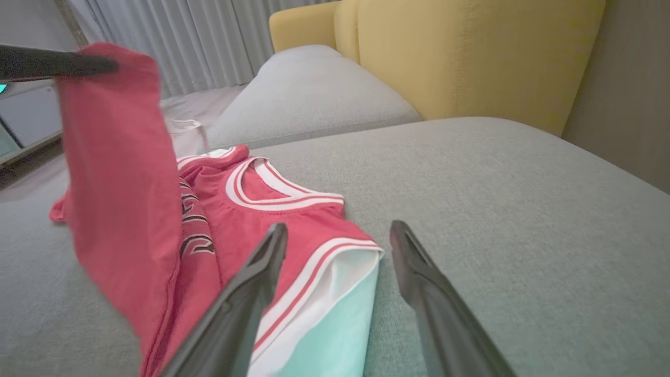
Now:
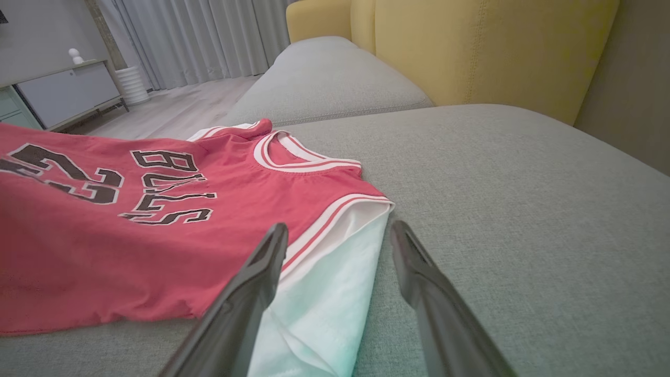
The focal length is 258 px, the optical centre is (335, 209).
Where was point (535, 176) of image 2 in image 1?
[534, 207]
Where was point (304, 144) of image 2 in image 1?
[282, 173]
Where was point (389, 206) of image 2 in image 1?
[378, 254]
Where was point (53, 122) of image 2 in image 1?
[29, 141]
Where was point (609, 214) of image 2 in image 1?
[618, 253]
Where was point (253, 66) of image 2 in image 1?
[238, 76]
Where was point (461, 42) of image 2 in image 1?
[445, 52]
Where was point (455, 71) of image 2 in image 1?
[440, 82]
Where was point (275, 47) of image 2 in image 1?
[259, 55]
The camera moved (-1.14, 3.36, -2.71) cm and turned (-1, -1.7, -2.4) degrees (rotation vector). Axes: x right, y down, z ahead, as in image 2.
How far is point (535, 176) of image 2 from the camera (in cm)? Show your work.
Match in image 1: (534, 207)
Lens distortion: small
With the camera's turn undone = (534, 207) rotated by (1, 1.7, 2.4) degrees = (546, 211)
Parallax in y = 211 - 176 = 35 px
Pixels from centre = 211 - 209 = 2 px
Depth = (focal length * move down - pixels from centre * move ahead) / parallax = (258 * 3.36 - 2 * (-2.71)) / 35 = (866.88 - (-5.42)) / 35 = 872.3 / 35 = 24.9 cm
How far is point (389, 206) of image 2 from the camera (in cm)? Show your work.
Match in image 1: (378, 254)
Lens distortion: small
With the camera's turn undone = (378, 254) rotated by (1, 1.7, 2.4) degrees = (384, 252)
Parallax in y = 252 - 206 = 46 px
Pixels from centre = 252 - 209 = 43 px
Depth = (focal length * move down - pixels from centre * move ahead) / parallax = (258 * 3.36 - 43 * (-2.71)) / 46 = (866.88 - (-116.53)) / 46 = 983.41 / 46 = 21.4 cm
